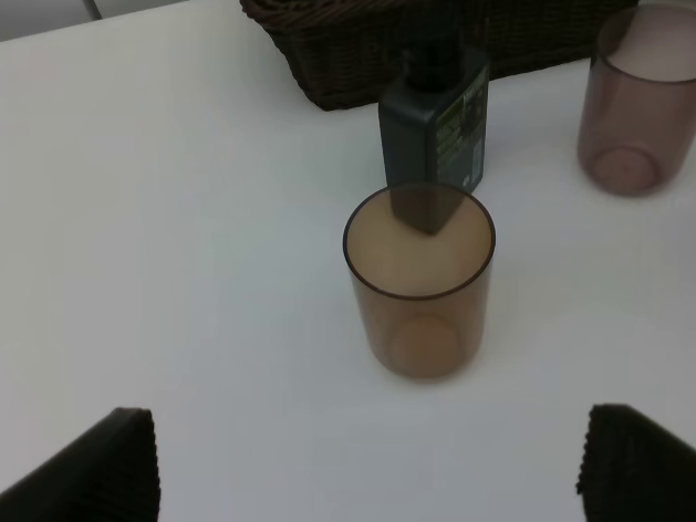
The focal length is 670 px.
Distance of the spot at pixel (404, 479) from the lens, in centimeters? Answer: 34.9 cm
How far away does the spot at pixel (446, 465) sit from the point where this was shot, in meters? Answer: 0.350 m
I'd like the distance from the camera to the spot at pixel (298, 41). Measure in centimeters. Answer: 45.4 cm
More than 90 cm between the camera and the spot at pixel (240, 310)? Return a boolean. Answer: False
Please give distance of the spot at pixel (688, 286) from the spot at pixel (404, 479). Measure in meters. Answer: 0.198 m
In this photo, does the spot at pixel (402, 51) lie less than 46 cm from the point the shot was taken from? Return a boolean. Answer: True
